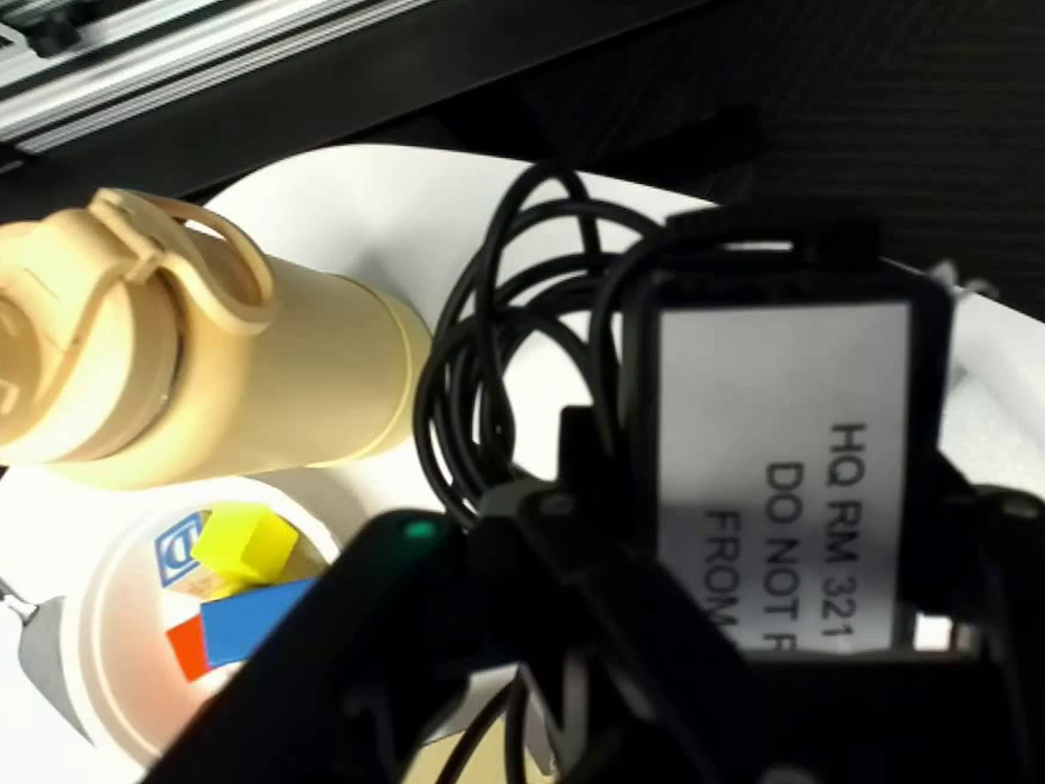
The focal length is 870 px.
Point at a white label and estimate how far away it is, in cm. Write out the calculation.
Pixel: (785, 376)
Edges: (658, 474), (904, 478)
Span in pixels = √((904 − 658)² + (478 − 474)²) = 246 px
Physical span ≈ 3.8 cm
Depth = focal length × physical span / span in pixels = 870 × 3.8 / 246 = 13.4 cm
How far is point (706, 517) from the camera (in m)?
0.141
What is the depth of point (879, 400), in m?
0.135
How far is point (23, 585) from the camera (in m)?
0.500
